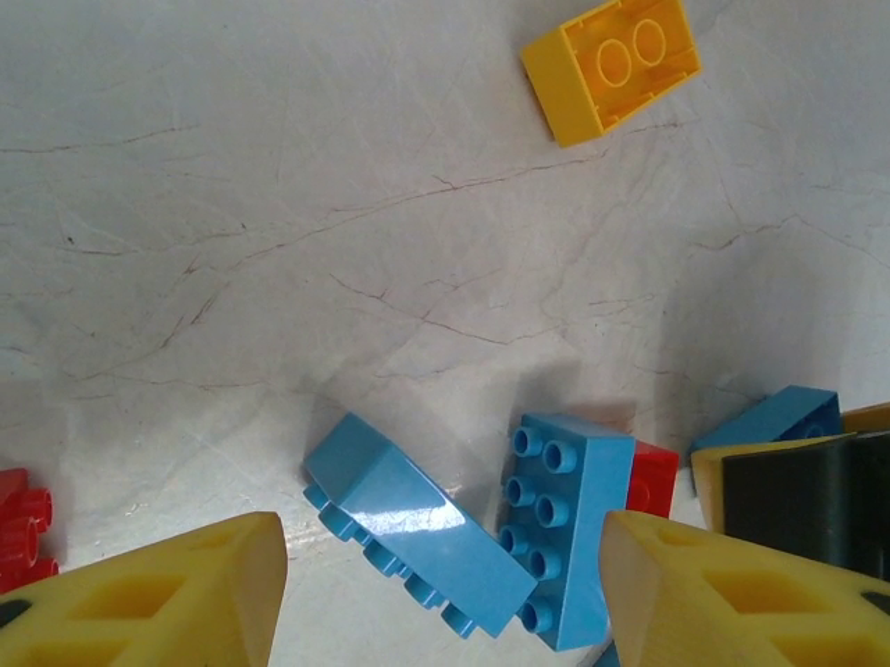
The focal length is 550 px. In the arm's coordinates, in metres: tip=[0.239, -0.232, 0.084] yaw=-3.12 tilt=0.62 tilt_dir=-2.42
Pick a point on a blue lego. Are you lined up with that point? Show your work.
Blue lego: at (376, 499)
Where the gripper would land if lowered straight down: (364, 481)
Gap right in the picture ≈ 0.002 m
Gap up in the picture ≈ -0.005 m
Picture right, in the arm's axes = (cos(yaw), sin(yaw)) = (cos(-3.12), sin(-3.12)) = (-1.000, -0.022)
Picture up, in the arm's axes = (-sin(yaw), cos(yaw)) = (0.022, -1.000)
Move = gap right × picture right + gap up × picture up = 0.002 × (-1.000, -0.022) + (-0.005) × (0.022, -1.000) = (-0.002, 0.005) m
Target = tip + move = (0.239, -0.232) + (-0.002, 0.005) = (0.237, -0.227) m
Length of the move = √((-0.002)² + 0.005²) = 0.005 m
Lined up (within 0.02 m)? 0.005 < 0.02, so yes
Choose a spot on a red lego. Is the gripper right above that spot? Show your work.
Red lego: at (654, 473)
Where the gripper would land if lowered straight down: (364, 481)
Gap right in the picture ≈ 0.103 m
Gap up in the picture ≈ -0.017 m
Picture right, in the arm's axes = (cos(yaw), sin(yaw)) = (cos(-3.12), sin(-3.12)) = (-1.000, -0.022)
Picture up, in the arm's axes = (-sin(yaw), cos(yaw)) = (0.022, -1.000)
Move = gap right × picture right + gap up × picture up = 0.103 × (-1.000, -0.022) + (-0.017) × (0.022, -1.000) = (-0.103, 0.015) m
Target = tip + move = (0.239, -0.232) + (-0.103, 0.015) = (0.136, -0.217) m
Length of the move = √((-0.103)² + 0.015²) = 0.104 m
Lined up (within 0.02 m)? 0.104 ≥ 0.02, so no
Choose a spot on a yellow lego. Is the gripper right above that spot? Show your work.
Yellow lego: at (619, 56)
Where the gripper would land if lowered straight down: (364, 481)
Gap right in the picture ≈ 0.082 m
Gap up in the picture ≈ 0.111 m
Picture right, in the arm's axes = (cos(yaw), sin(yaw)) = (cos(-3.12), sin(-3.12)) = (-1.000, -0.022)
Picture up, in the arm's axes = (-sin(yaw), cos(yaw)) = (0.022, -1.000)
Move = gap right × picture right + gap up × picture up = 0.082 × (-1.000, -0.022) + 0.111 × (0.022, -1.000) = (-0.080, -0.113) m
Target = tip + move = (0.239, -0.232) + (-0.080, -0.113) = (0.159, -0.345) m
Length of the move = √((-0.080)² + (-0.113)²) = 0.138 m
Lined up (within 0.02 m)? 0.138 ≥ 0.02, so no
